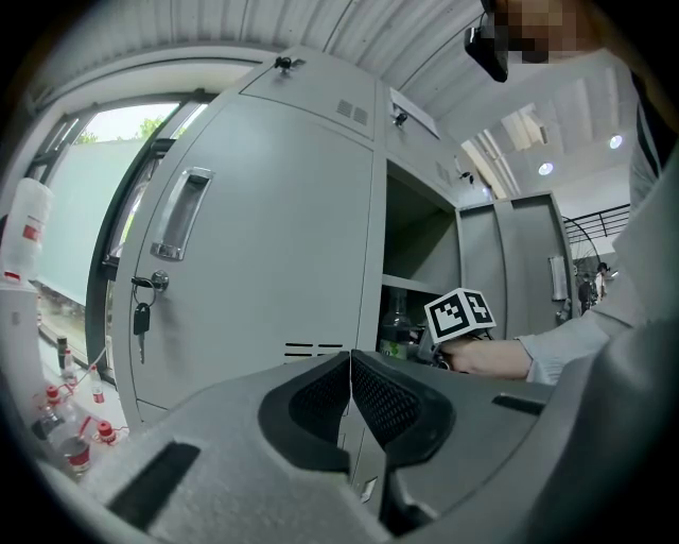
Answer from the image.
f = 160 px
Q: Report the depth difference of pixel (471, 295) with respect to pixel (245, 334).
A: 2.5 inches
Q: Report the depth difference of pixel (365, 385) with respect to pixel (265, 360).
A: -2.2 inches
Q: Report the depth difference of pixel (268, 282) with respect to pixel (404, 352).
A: -5.0 inches
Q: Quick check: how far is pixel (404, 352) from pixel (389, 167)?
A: 14.3 inches
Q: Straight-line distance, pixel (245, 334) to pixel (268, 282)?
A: 2.3 inches
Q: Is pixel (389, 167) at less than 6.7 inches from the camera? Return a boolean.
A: false
